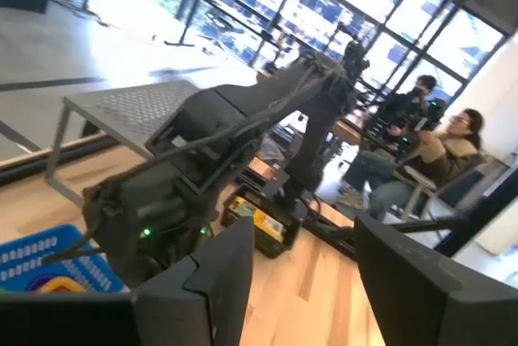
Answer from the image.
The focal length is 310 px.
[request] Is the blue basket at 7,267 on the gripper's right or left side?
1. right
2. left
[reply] 2
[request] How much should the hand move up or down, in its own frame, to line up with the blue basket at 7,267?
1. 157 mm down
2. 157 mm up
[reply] 1
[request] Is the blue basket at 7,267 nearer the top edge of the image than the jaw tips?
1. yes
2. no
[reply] 2
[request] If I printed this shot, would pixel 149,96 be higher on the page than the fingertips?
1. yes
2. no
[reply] 1
